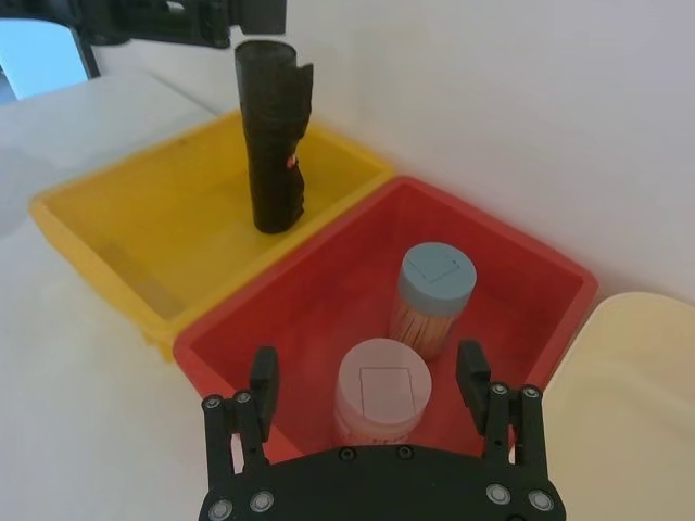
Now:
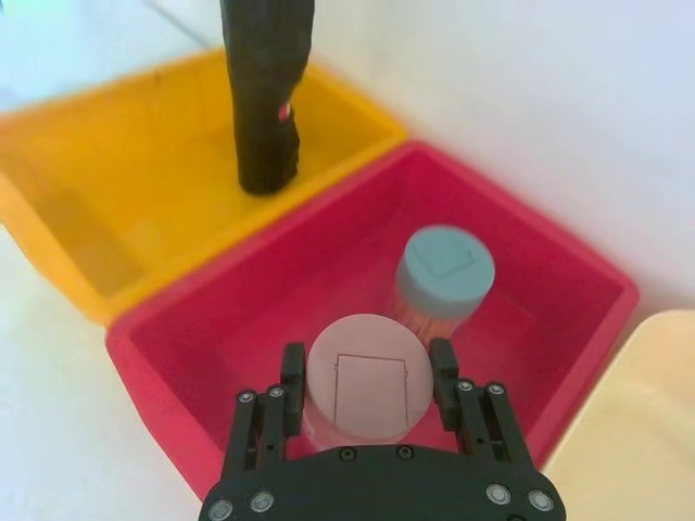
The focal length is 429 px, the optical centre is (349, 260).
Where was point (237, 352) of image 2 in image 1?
hidden
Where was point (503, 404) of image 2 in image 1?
on the gripper
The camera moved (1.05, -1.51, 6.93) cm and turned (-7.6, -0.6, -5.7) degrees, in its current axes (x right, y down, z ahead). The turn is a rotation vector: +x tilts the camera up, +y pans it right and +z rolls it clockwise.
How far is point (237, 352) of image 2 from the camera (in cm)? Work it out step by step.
Same point in image 1: hidden, so can't triangulate
Depth by eye ≈ 28.7 cm
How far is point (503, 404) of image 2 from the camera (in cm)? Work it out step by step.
Same point in image 1: it moves with the camera, so can't triangulate
Depth by eye ≈ 13.8 cm
